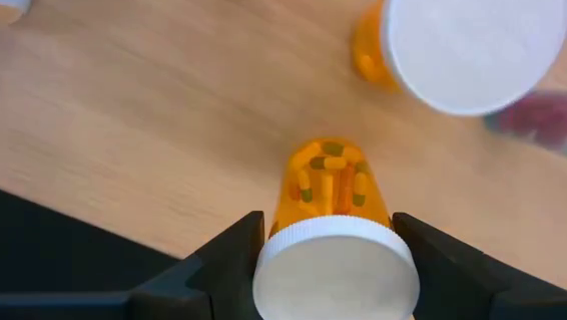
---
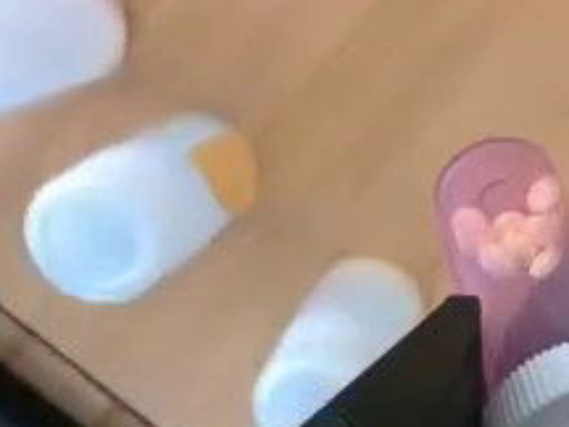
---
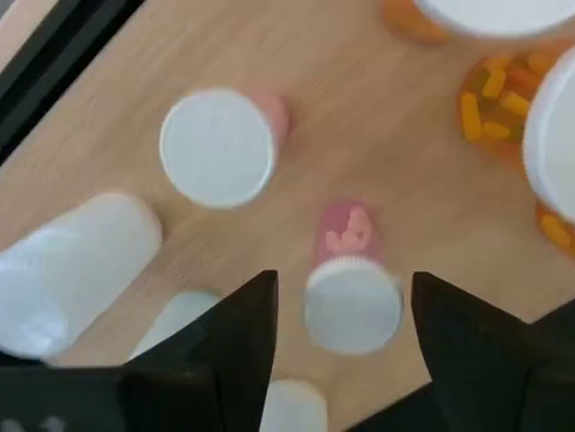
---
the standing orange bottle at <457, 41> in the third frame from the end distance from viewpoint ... 3.2 in
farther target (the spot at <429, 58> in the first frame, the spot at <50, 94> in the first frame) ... the spot at <50, 94> in the first frame
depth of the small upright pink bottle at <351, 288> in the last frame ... 3.9 in
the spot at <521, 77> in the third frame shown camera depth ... 5.0 in
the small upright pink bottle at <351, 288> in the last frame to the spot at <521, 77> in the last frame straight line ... 3.8 in
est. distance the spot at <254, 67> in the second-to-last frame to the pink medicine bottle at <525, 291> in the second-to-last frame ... 6.1 in
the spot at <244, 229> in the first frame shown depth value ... 3.5 in
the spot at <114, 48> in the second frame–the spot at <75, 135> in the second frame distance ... 1.2 in
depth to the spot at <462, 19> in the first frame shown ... 3.1 in
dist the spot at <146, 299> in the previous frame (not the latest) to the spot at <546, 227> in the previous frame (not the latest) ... 7.0 in
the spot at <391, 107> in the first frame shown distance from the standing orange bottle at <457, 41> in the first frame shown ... 2.9 in
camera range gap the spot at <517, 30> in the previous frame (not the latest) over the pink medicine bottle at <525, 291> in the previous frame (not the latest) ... 4.5 in
